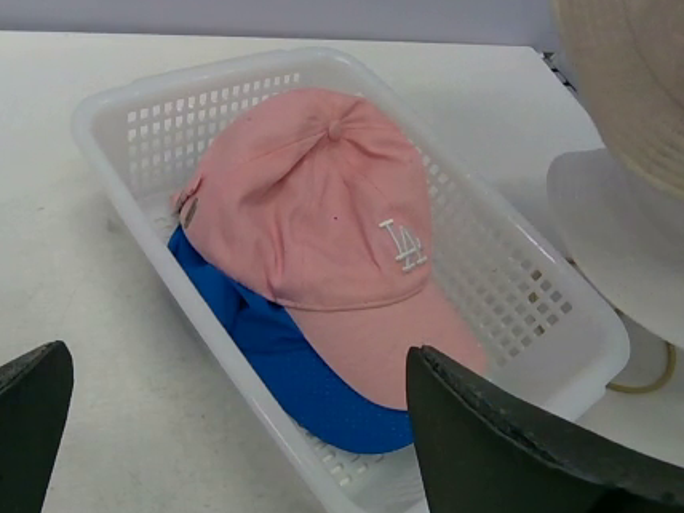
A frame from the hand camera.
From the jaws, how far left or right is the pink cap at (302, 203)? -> 1.2 inches right
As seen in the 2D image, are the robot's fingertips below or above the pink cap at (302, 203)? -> below
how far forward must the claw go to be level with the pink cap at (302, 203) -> about 9.4 inches
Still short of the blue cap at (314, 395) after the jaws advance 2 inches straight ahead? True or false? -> true
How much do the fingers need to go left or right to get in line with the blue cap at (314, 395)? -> 1.5 inches right
